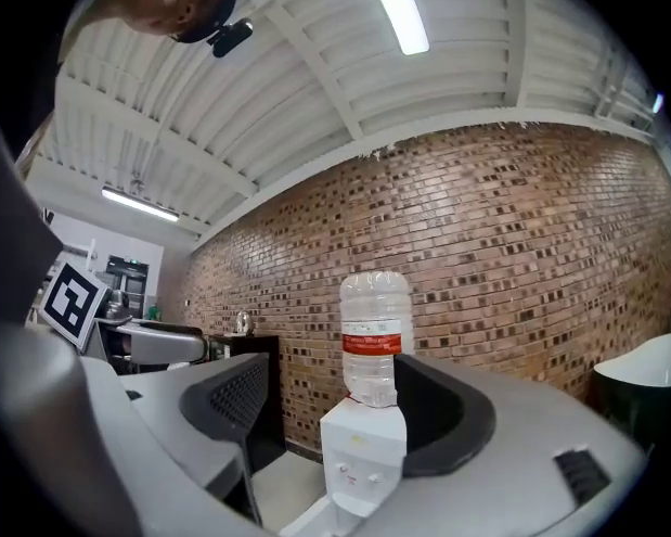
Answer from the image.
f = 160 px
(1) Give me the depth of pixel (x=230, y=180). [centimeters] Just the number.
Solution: 167.4
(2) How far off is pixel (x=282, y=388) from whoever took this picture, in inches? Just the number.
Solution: 43.3
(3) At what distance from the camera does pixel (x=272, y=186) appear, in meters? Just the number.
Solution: 1.733
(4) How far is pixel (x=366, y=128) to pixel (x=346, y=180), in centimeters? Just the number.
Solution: 74.4
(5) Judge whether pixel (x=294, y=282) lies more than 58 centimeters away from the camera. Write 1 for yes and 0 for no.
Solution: 1
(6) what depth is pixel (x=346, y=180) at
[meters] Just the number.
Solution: 1.248
